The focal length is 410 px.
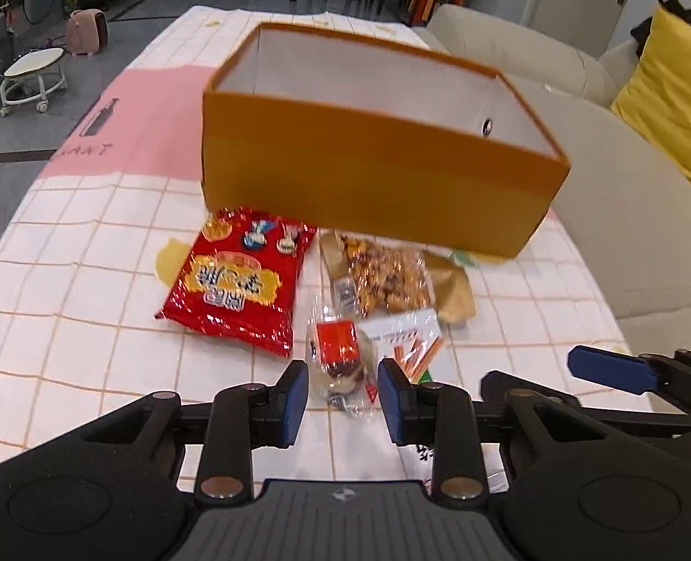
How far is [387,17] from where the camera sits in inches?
106.10

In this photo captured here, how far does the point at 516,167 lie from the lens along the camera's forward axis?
29.2 cm

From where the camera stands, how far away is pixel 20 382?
20.3 cm

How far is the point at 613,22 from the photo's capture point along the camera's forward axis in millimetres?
1983

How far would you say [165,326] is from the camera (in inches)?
10.20

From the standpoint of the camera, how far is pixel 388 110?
0.47 m

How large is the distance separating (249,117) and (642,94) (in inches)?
42.85

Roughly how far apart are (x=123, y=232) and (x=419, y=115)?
14.53 inches

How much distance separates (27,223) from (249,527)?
1.234 ft

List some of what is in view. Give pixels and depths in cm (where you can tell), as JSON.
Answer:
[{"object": "small clear pack", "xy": [338, 360]}, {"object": "tabletop", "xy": [68, 234], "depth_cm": 28.8}, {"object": "orange box", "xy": [369, 180], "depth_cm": 30.8}, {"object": "red bag", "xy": [237, 284], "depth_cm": 26.4}]

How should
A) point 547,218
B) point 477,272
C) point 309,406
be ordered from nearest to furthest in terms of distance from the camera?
point 309,406, point 477,272, point 547,218

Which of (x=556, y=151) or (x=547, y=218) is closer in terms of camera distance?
(x=556, y=151)

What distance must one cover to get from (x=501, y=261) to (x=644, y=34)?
44.12 inches

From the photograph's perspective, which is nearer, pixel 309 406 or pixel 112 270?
pixel 309 406

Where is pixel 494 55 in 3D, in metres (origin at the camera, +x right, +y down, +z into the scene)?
(0.380, -0.569, 0.874)

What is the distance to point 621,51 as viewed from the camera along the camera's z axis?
37.86 inches

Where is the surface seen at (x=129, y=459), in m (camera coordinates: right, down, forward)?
(-0.040, 0.033, 0.063)

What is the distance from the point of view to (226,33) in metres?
0.67
